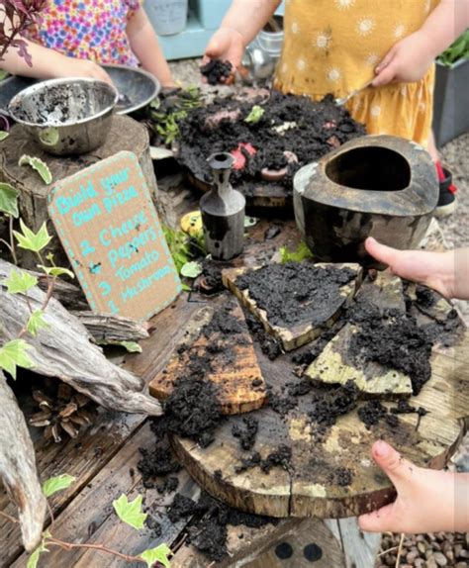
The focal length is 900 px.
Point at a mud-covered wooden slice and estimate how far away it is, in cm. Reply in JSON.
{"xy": [295, 297], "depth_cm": 120.1}
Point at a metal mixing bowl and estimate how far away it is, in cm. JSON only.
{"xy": [66, 114], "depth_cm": 133.8}
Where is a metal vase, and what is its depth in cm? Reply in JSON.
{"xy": [223, 211], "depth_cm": 128.9}
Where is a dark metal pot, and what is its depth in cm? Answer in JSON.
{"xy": [365, 198], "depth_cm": 124.2}
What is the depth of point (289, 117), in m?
1.533
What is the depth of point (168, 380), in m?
1.112
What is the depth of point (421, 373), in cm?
111.4
